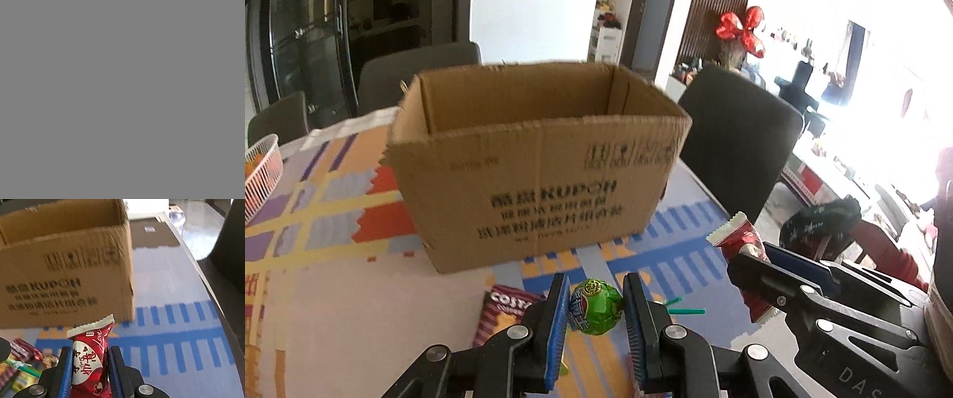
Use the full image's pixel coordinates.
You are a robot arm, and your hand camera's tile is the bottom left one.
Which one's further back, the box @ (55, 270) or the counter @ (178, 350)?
The counter

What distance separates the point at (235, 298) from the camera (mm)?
625 mm

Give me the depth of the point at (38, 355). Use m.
0.241 m

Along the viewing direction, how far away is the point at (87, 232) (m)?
0.185 m

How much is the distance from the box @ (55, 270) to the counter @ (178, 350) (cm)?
18.4 cm

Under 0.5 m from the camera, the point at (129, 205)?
No

